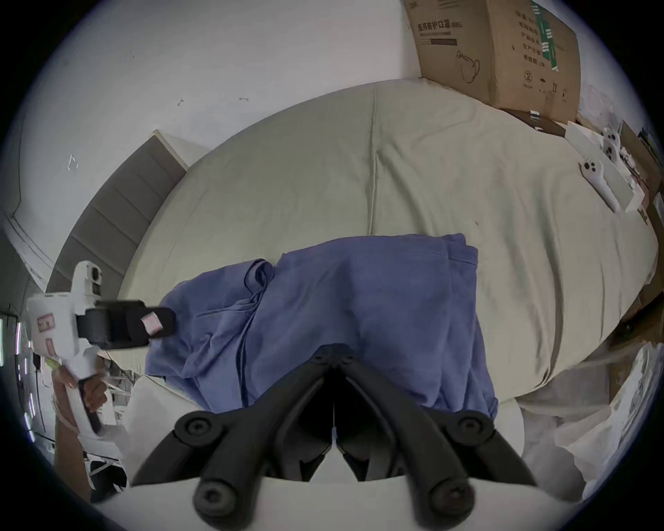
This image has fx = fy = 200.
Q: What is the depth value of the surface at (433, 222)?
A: Approx. 194 millimetres.
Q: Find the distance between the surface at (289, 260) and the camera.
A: Approx. 215 millimetres.
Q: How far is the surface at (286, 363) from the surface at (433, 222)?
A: Approx. 205 millimetres.
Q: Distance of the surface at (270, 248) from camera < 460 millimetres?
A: Yes.
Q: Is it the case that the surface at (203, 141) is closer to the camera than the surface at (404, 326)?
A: No.
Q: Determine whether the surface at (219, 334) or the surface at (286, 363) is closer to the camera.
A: The surface at (286, 363).
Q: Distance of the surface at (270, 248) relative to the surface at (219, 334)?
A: Approx. 128 millimetres.
